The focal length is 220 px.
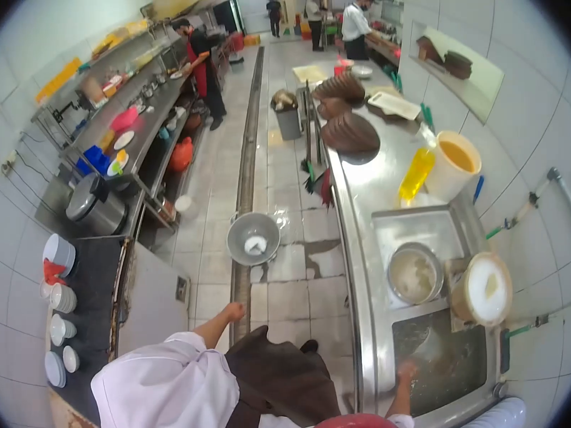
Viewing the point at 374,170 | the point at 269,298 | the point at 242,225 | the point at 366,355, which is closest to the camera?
the point at 366,355

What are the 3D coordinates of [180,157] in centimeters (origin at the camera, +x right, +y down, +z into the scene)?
(-112.9, -62.7, 212.7)

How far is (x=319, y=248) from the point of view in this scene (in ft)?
5.631

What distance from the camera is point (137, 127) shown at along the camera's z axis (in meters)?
1.541

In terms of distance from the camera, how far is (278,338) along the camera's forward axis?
1.344 m

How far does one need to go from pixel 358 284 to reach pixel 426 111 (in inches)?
44.98

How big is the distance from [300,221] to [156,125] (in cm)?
154.9

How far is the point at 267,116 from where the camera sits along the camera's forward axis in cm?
277.9

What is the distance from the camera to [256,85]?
3446 millimetres

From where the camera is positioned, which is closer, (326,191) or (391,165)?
(391,165)

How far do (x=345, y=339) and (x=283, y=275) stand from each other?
67.6 cm

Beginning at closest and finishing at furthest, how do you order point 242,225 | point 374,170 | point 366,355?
point 366,355
point 374,170
point 242,225

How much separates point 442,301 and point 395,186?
55.2 centimetres

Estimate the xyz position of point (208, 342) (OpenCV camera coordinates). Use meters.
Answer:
(-0.196, 0.326, 0.465)

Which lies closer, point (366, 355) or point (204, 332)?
point (204, 332)

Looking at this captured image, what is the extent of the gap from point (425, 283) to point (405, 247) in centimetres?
17.8

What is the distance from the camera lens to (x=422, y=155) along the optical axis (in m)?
0.681

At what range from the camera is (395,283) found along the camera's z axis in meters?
0.740

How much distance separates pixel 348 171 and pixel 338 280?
91.4 centimetres

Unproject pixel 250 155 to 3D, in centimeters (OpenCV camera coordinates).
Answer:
(-39.0, -66.2, 241.3)

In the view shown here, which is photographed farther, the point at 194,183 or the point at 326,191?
the point at 194,183

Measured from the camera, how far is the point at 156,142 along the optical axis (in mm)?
1854

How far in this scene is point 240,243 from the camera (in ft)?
5.886
